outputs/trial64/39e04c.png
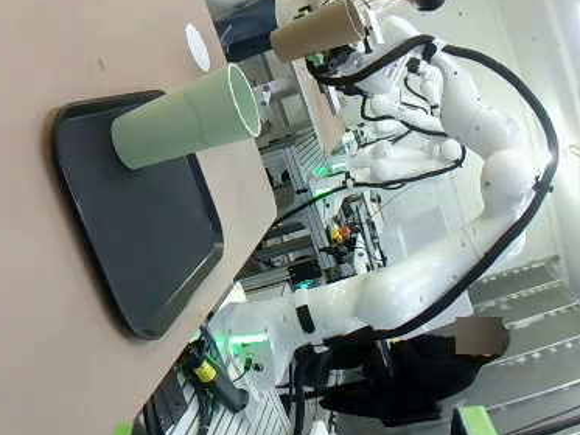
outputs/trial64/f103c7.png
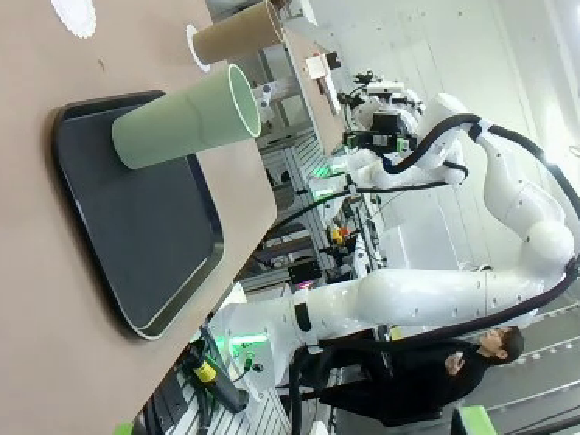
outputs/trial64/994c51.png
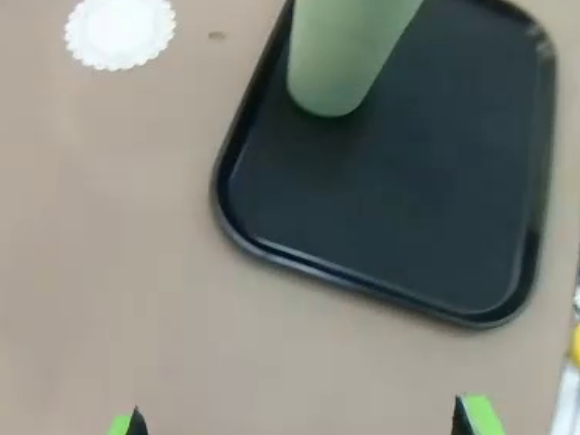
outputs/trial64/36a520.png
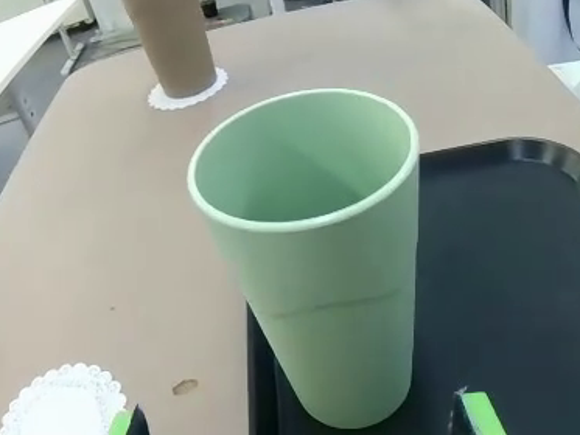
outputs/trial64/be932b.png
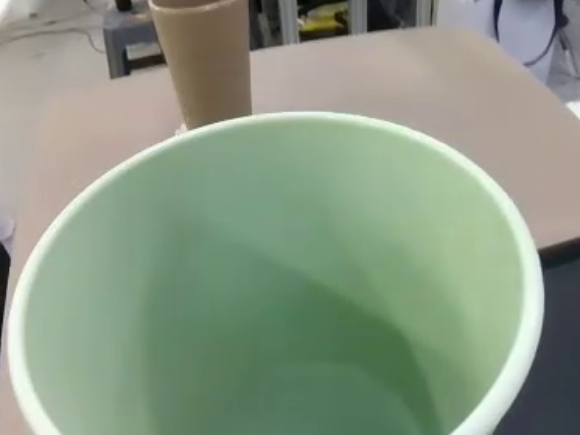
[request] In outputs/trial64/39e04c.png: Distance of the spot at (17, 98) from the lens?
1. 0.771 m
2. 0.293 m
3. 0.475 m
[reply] 3
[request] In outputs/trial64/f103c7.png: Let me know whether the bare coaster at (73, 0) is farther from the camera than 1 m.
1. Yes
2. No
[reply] 2
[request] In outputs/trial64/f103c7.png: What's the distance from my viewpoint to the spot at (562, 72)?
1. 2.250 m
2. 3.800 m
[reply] 2
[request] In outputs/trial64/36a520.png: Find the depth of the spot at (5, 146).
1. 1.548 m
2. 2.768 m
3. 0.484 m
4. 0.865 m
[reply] 2
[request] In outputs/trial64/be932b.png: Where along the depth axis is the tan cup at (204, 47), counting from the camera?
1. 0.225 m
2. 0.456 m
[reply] 2
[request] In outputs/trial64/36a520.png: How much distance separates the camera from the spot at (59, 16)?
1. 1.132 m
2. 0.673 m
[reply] 1
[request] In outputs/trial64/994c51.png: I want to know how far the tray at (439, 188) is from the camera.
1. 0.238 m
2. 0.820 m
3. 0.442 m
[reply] 3
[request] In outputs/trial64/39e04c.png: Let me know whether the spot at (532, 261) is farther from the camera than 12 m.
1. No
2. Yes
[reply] 1
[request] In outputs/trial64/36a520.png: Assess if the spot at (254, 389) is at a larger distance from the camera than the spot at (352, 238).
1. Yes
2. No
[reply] 1
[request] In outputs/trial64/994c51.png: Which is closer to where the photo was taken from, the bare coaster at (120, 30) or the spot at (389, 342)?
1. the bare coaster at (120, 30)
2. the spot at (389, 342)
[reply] 2
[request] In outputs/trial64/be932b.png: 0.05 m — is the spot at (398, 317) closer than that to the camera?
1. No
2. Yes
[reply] 1
